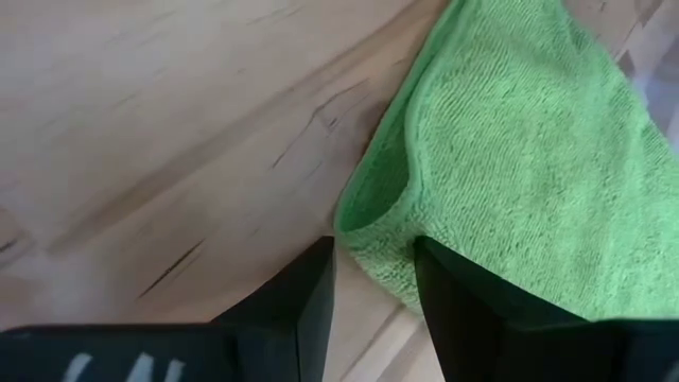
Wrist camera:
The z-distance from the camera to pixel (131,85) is 0.087 meters.
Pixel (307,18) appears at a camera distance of 0.116 meters.
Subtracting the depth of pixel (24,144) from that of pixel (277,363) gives -0.028 meters.
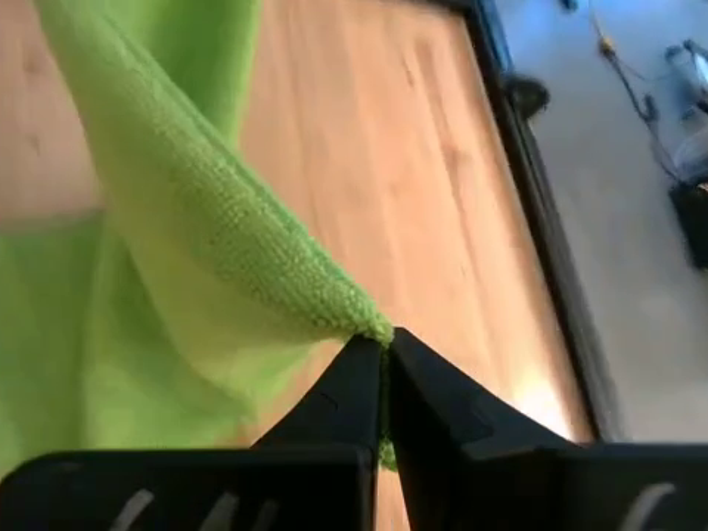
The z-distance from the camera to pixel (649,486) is 0.036 meters.
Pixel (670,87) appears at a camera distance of 3.000 meters.
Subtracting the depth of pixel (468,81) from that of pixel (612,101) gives 2.076 meters.
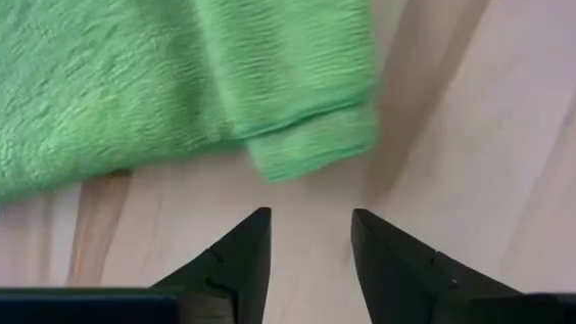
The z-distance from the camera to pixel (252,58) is 0.103 meters.
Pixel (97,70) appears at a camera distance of 0.110 meters.
